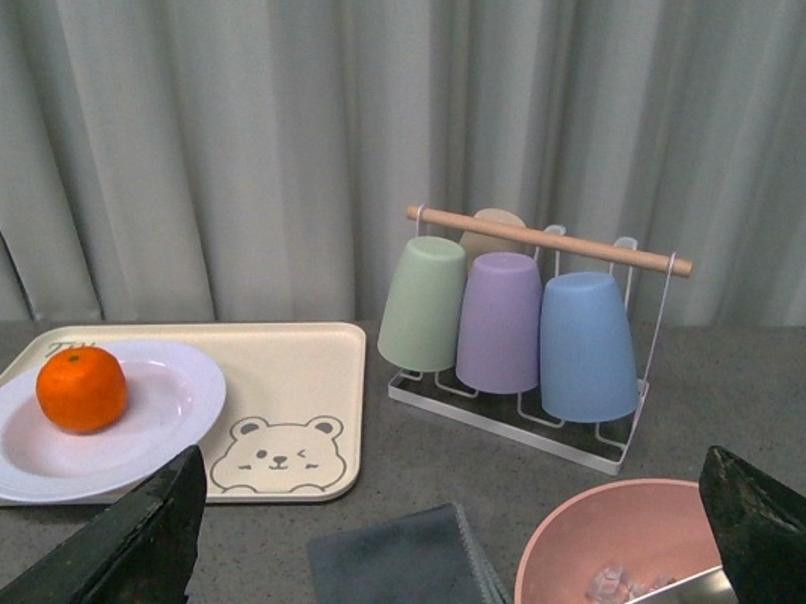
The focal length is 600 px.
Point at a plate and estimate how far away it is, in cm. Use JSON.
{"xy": [17, 455], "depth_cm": 52.0}
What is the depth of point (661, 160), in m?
0.684
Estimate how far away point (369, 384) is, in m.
0.639
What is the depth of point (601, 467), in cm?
52.3
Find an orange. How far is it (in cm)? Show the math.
Position in the image: (80, 385)
Endpoints: (81, 348), (81, 432)
Span in the image = 432 - 348 = 84 px
Physical span ≈ 7.8 cm
Distance = focal length · physical span / span in the image = 600 · 7.8 / 84 = 55.7 cm
